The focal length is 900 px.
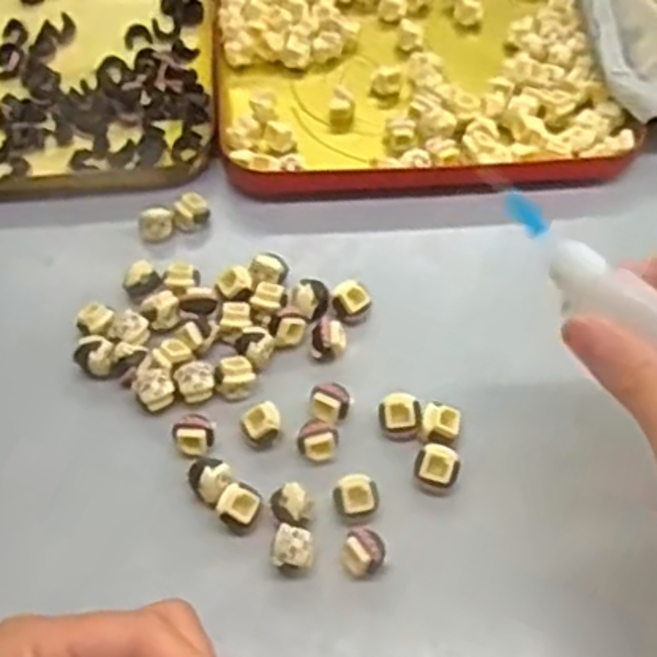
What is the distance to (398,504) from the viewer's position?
34.4cm

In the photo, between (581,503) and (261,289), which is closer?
(581,503)

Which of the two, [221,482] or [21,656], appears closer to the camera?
[21,656]

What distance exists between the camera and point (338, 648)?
0.308 meters

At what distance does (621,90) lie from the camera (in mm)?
444

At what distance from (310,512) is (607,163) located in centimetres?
22.3

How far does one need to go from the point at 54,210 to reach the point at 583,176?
250 millimetres

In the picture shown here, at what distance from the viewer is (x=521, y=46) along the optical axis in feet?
1.578

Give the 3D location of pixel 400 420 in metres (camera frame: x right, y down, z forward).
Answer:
(0.028, 0.036, 0.355)

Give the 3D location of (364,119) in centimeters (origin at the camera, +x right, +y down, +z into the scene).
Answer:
(1.7, -10.7, 46.6)

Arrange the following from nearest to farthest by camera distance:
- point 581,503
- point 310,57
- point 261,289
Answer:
point 581,503 < point 261,289 < point 310,57

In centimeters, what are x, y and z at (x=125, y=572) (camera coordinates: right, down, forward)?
(-7.4, 8.9, 32.1)

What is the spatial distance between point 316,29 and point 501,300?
188 mm

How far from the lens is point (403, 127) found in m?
0.445

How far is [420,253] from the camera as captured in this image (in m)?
0.418

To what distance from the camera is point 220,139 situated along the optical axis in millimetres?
430

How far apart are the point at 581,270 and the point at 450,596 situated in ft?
0.401

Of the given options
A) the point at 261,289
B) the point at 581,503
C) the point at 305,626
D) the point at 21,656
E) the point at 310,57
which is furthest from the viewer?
the point at 310,57

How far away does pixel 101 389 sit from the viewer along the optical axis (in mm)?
367

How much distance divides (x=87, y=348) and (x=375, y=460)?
4.91 inches

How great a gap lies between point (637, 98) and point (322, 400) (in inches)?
8.50

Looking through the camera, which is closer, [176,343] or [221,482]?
[221,482]

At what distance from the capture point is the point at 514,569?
0.331 meters
